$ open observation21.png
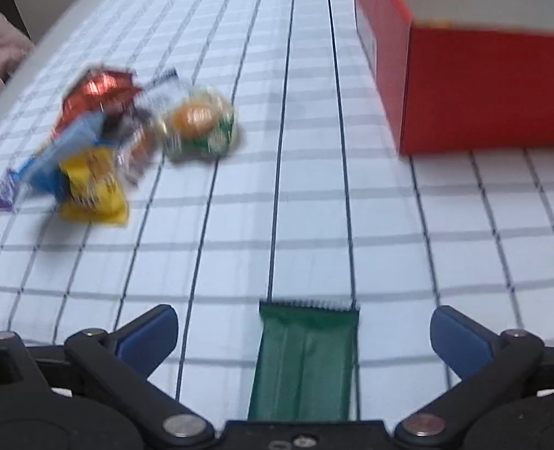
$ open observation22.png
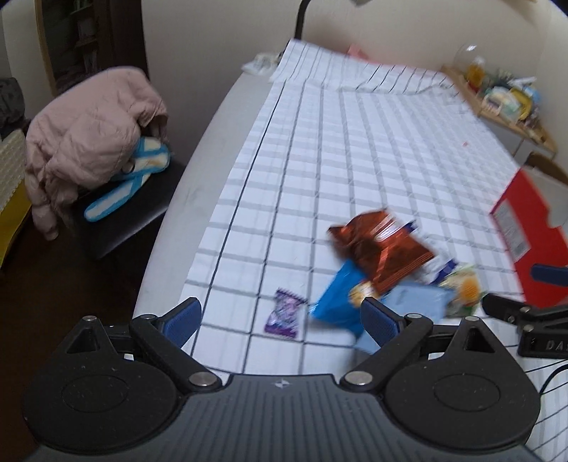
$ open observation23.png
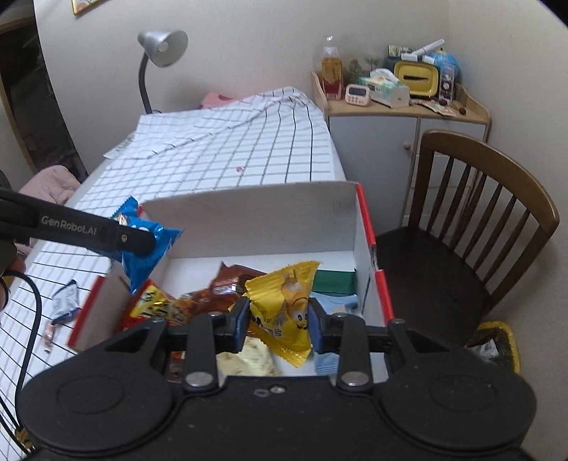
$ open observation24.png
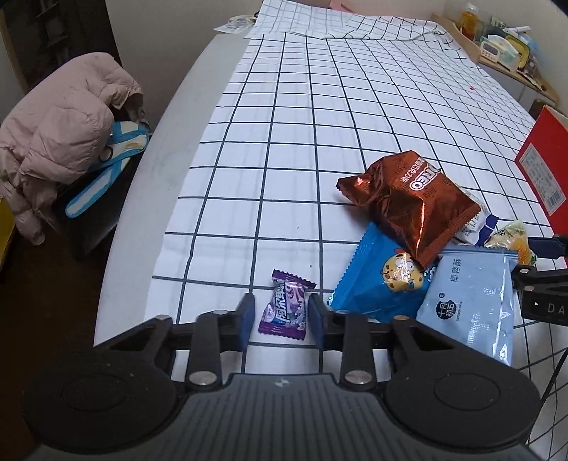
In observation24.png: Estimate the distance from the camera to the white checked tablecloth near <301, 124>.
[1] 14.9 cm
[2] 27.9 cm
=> [2] 27.9 cm
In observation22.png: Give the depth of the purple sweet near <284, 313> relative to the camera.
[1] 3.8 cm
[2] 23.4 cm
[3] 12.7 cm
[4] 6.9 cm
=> [2] 23.4 cm
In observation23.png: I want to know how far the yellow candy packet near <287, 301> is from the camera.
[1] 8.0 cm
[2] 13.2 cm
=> [2] 13.2 cm
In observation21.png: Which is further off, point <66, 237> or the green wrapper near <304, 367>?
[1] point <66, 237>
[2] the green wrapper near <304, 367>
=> [1] point <66, 237>
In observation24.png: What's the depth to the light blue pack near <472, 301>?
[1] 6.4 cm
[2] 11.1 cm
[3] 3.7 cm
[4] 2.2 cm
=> [2] 11.1 cm
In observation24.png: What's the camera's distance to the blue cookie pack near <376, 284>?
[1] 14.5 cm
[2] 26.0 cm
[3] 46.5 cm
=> [1] 14.5 cm
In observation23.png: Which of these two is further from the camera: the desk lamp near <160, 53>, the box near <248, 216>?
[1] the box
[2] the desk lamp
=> [2] the desk lamp
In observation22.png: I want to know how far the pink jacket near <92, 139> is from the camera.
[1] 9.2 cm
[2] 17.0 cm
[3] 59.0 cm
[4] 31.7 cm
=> [3] 59.0 cm
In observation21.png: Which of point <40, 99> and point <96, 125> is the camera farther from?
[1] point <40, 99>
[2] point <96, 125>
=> [1] point <40, 99>
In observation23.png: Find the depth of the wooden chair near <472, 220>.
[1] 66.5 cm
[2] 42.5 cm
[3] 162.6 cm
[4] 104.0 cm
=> [1] 66.5 cm
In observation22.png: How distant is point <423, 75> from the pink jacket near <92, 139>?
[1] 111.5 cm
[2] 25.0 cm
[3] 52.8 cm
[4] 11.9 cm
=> [1] 111.5 cm
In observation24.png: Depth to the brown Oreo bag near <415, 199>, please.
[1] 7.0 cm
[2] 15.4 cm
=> [2] 15.4 cm
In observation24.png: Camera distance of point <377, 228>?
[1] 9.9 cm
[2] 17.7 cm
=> [2] 17.7 cm
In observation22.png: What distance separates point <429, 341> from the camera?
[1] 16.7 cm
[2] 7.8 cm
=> [2] 7.8 cm
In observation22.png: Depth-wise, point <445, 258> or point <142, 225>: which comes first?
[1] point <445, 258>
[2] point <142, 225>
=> [1] point <445, 258>
